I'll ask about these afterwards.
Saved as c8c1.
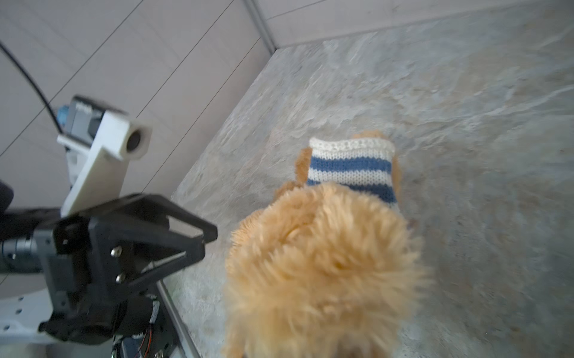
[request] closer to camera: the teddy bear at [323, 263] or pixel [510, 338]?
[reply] The teddy bear at [323, 263] is the nearer one.
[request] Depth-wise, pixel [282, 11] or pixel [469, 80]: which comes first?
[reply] Closer: pixel [469, 80]
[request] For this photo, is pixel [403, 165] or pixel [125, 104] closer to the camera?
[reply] Pixel [403, 165].
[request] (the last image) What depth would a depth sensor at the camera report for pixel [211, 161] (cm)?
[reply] The camera is 56.8 centimeters from pixel [211, 161].
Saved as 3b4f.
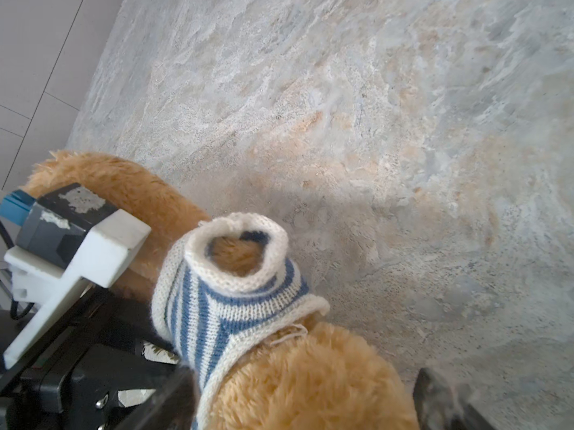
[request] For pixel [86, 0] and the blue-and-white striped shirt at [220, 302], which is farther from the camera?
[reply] Pixel [86, 0] is farther.
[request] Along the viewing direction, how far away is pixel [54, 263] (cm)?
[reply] The camera is 15.2 centimeters from pixel [54, 263].
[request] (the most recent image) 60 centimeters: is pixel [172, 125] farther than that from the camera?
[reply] no
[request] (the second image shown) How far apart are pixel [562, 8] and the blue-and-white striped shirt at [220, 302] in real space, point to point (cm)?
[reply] I'd say 27.4 centimeters.
